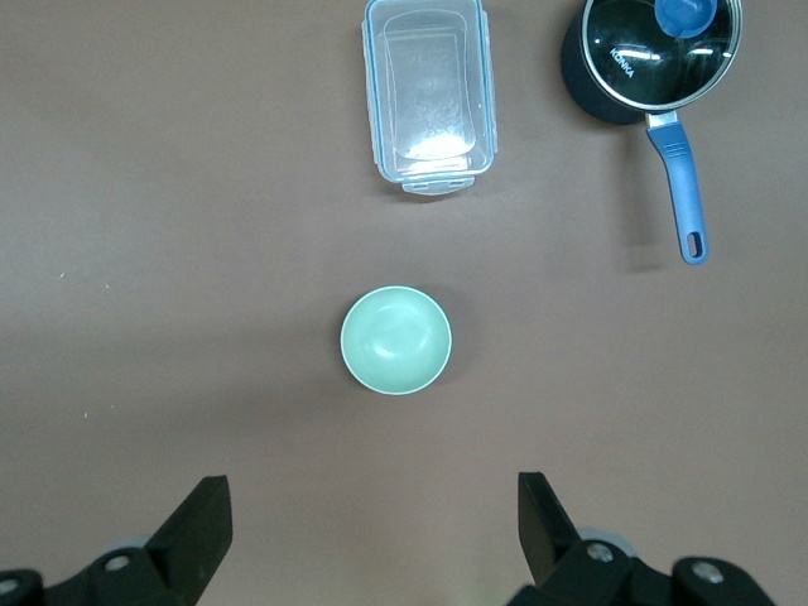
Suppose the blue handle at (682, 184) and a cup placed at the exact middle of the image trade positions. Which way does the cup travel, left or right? right
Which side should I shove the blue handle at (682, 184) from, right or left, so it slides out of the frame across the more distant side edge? right
